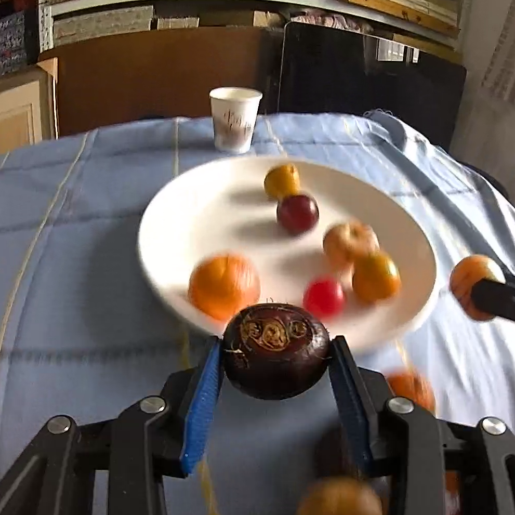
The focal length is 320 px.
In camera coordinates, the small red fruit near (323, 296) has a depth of 215 millimetres.
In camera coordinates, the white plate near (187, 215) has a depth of 288 millimetres.
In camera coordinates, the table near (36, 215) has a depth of 289 millimetres.
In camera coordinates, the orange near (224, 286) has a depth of 193 millimetres.
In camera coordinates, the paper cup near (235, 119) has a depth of 396 millimetres.
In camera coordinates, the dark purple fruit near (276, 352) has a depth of 108 millimetres.
